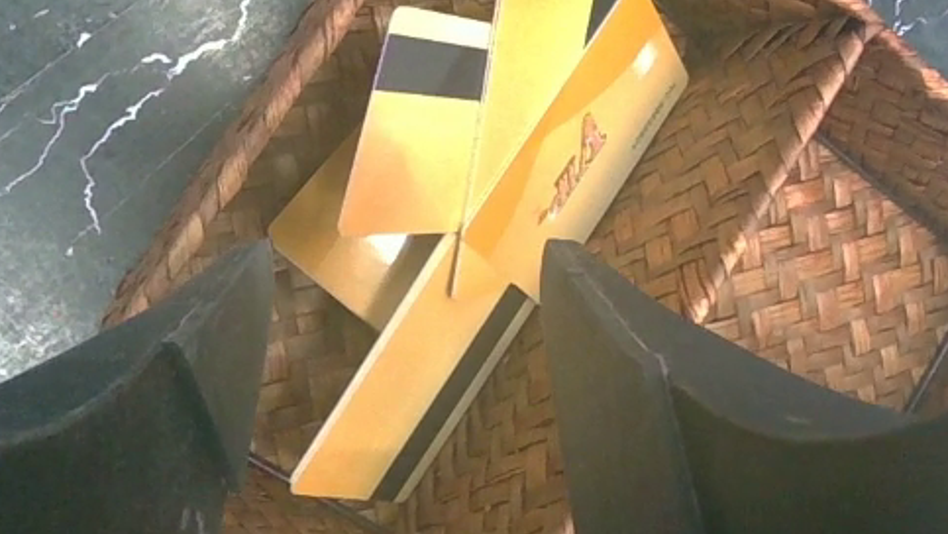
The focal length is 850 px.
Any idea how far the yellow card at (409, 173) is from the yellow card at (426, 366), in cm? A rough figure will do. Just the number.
7

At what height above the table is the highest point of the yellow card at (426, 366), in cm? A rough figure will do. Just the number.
4

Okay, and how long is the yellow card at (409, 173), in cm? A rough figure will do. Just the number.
5

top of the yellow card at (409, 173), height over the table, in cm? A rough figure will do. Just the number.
7

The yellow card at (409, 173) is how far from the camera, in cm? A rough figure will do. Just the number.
20

